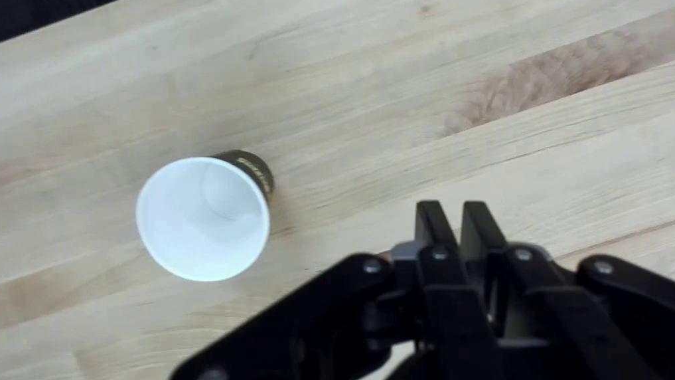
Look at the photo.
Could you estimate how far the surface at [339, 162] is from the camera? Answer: 43.2cm.
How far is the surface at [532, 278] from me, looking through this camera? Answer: 11.3cm.
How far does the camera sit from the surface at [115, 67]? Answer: 42.0cm.
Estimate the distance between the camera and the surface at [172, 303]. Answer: 47.3cm.
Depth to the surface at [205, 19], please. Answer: 40.7cm.
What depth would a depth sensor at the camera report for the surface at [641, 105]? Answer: 40.8cm.
